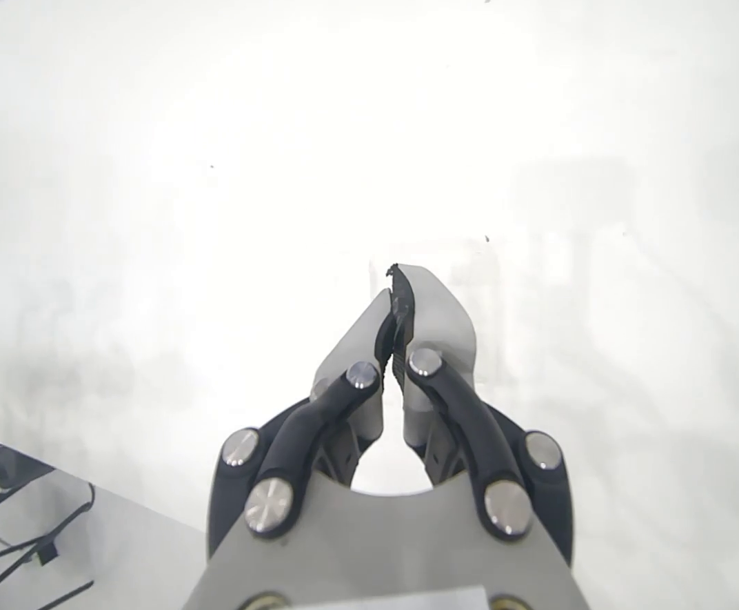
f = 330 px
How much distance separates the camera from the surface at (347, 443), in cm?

7.6

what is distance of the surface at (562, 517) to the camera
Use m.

0.061

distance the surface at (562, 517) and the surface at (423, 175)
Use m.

0.190

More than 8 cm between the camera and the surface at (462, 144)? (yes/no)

yes

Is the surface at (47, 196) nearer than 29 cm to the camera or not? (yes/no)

no

